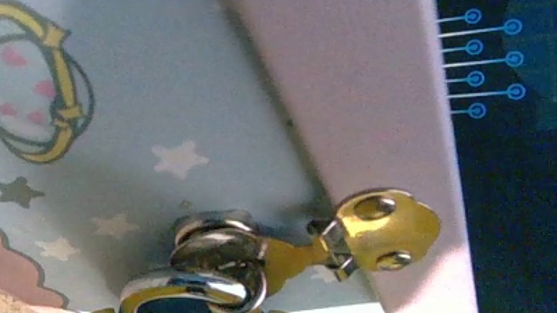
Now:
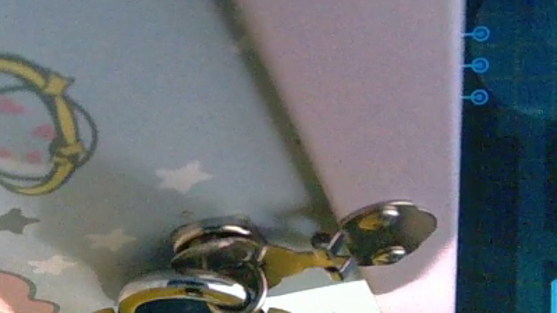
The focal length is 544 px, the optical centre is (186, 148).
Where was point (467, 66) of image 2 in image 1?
[499, 60]
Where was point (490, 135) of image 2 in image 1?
[531, 130]
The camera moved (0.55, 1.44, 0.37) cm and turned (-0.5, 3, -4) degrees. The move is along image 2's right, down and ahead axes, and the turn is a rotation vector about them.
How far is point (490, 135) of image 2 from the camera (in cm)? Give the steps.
In image 1: (531, 130)
Lens distortion: small
With the camera's turn undone = (531, 130) rotated by (0.5, -3, 4) degrees = (493, 148)
Parallax in y = 148 - 135 = 13 px
Pixels from centre = 148 - 148 = 0 px
Depth = (focal length * move down - pixels from centre * move ahead) / parallax = (544 * 1.44 - 0 * 0.37) / 13 = (783.36 - 0) / 13 = 783.36 / 13 = 60.3 cm
